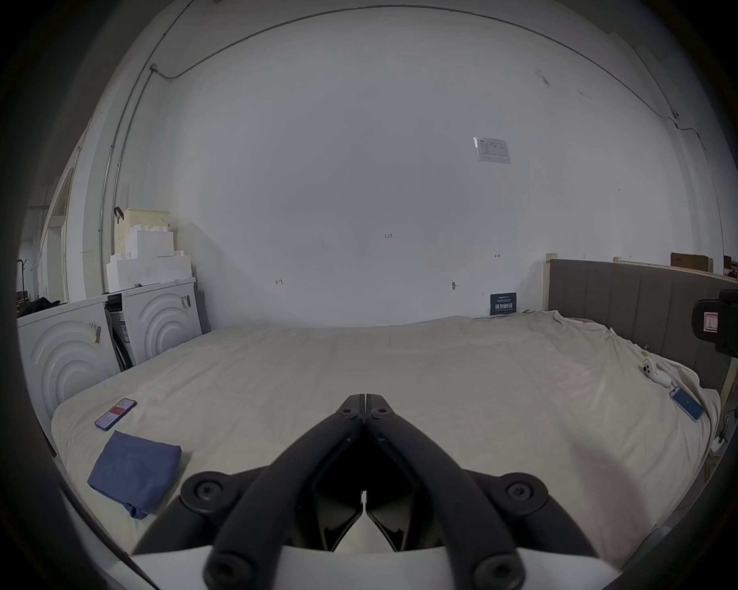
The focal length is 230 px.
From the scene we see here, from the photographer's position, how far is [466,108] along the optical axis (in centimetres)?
98.4

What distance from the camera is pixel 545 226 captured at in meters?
1.062

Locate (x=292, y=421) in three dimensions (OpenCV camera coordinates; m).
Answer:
(-0.165, 0.275, 0.429)

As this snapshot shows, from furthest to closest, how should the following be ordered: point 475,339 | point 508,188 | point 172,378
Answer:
point 508,188, point 475,339, point 172,378

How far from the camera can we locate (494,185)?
41.79 inches

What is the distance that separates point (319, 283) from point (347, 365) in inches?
24.90

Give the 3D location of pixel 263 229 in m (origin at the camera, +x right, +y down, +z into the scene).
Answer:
(-0.614, -0.384, 1.204)

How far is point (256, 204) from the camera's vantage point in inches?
46.59

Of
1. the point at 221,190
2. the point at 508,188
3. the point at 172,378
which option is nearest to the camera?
the point at 172,378

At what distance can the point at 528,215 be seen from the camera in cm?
106.6

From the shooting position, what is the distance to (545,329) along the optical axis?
2.511 ft

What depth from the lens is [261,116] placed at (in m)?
1.081

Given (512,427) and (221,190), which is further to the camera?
(221,190)

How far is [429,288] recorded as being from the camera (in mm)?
1179

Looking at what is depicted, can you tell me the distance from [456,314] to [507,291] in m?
0.341

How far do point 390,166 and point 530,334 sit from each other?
1.055m

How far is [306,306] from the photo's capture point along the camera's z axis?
1.248 m

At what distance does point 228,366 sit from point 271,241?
2.556 ft

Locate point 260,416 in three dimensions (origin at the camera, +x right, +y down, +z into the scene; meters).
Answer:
(-0.248, 0.279, 0.434)

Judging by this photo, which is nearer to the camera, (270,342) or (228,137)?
(270,342)

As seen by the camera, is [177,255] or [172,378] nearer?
[172,378]

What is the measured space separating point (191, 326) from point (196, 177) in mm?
1057

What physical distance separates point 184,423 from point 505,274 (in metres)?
1.492
